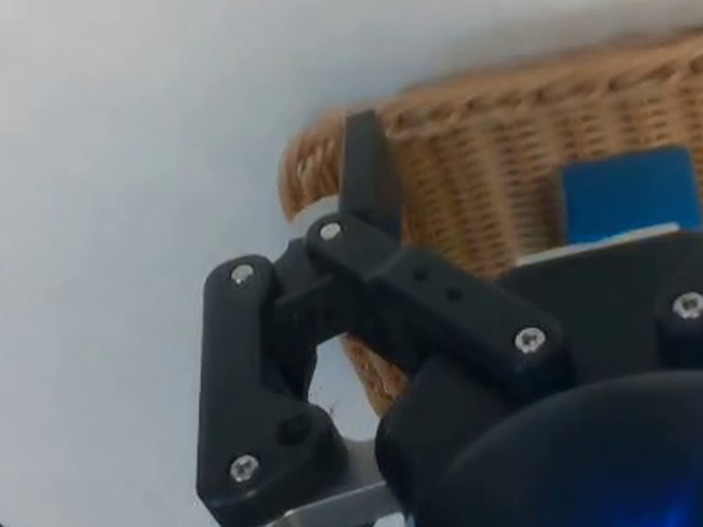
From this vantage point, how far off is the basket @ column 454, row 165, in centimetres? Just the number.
44.1
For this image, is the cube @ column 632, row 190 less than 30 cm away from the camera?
No
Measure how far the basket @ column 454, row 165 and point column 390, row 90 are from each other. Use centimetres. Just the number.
4.0
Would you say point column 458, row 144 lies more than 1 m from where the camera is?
No
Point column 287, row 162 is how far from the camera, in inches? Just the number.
15.3
